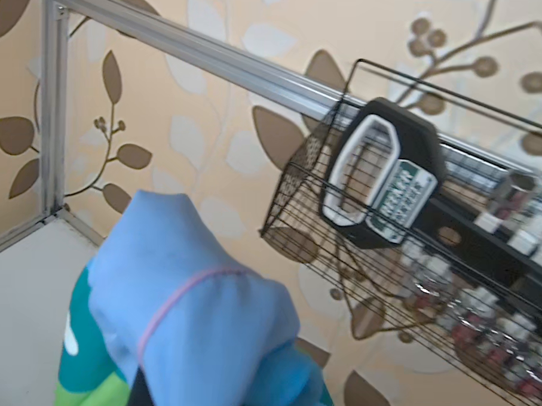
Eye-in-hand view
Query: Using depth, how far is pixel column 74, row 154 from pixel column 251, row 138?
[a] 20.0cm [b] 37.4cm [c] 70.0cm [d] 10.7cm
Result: b
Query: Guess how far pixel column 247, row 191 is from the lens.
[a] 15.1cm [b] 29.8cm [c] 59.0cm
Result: c
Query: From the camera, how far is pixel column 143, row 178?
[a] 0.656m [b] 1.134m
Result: a
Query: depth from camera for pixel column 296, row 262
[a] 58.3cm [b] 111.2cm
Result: a
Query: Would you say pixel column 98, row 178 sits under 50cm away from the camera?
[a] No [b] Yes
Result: a
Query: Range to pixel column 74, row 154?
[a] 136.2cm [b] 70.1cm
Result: b
